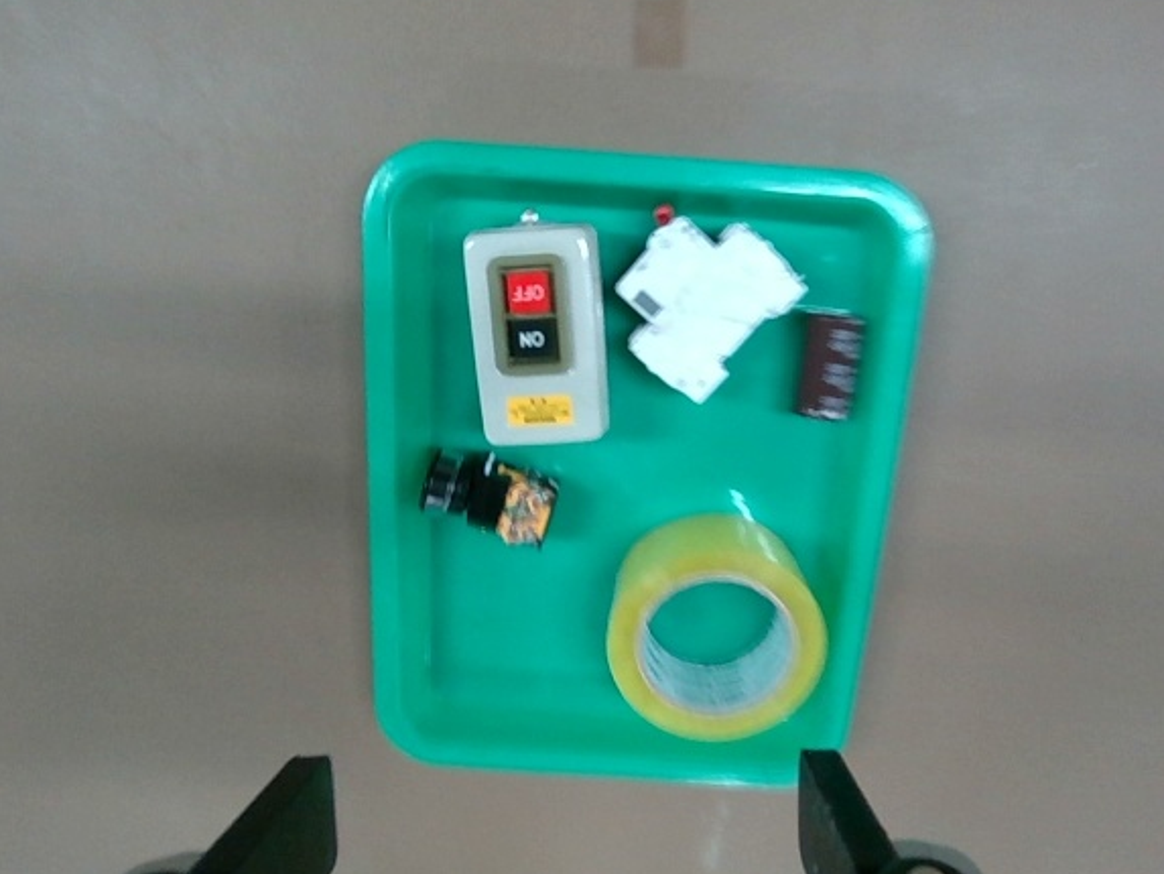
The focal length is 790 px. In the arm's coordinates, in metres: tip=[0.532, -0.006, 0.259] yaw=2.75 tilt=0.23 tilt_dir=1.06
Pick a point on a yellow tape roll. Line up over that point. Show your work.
Yellow tape roll: at (720, 700)
Going straight down, the gripper lands at: (613, 436)
Gap right in the image ≈ 0.055 m
Gap up in the image ≈ -0.135 m
Image right, in the arm's axes = (cos(yaw), sin(yaw)) = (cos(2.75), sin(2.75)) = (-0.924, 0.382)
Image up, in the arm's axes = (-sin(yaw), cos(yaw)) = (-0.382, -0.924)
Move = gap right · image right + gap up · image up = 0.055 · (-0.924, 0.382) + (-0.135) · (-0.382, -0.924) = (0.001, 0.146) m
Goal = tip + move = (0.532, -0.006) + (0.001, 0.146) = (0.533, 0.140) m
Distance to move = √(0.001² + 0.146²) = 0.146 m
Lined up already (within 0.02 m)? 0.146 ≥ 0.02, so no
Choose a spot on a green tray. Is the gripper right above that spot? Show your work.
Green tray: at (488, 633)
Going straight down, the gripper lands at: (613, 436)
Gap right in the image ≈ -0.073 m
Gap up in the image ≈ -0.114 m
Image right, in the arm's axes = (cos(yaw), sin(yaw)) = (cos(2.75), sin(2.75)) = (-0.924, 0.382)
Image up, in the arm's axes = (-sin(yaw), cos(yaw)) = (-0.382, -0.924)
Move = gap right · image right + gap up · image up = -0.073 · (-0.924, 0.382) + (-0.114) · (-0.382, -0.924) = (0.111, 0.077) m
Goal = tip + move = (0.532, -0.006) + (0.111, 0.077) = (0.643, 0.071) m
Distance to move = √(0.111² + 0.077²) = 0.135 m
Lined up (within 0.02 m)? 0.135 ≥ 0.02, so no
